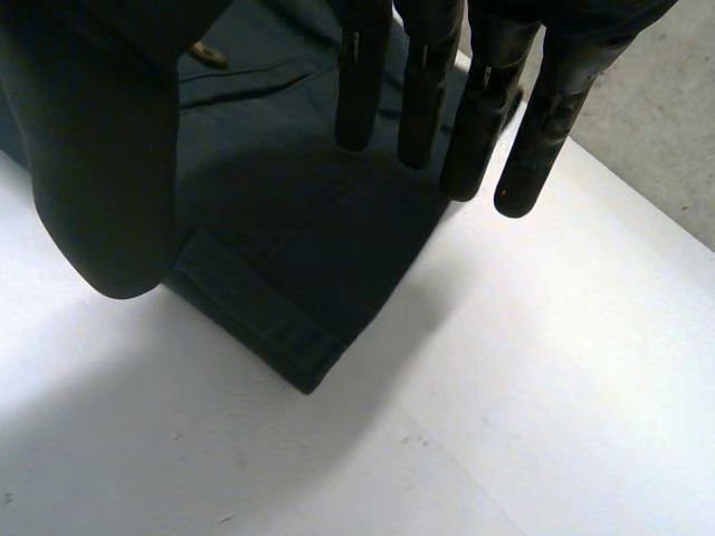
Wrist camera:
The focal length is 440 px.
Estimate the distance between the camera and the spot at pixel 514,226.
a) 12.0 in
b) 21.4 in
a) 12.0 in
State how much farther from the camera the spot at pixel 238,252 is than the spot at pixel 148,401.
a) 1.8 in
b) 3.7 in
a) 1.8 in
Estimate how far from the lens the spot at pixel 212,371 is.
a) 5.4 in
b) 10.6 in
a) 5.4 in
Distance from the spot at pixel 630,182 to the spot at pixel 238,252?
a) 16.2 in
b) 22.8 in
b) 22.8 in
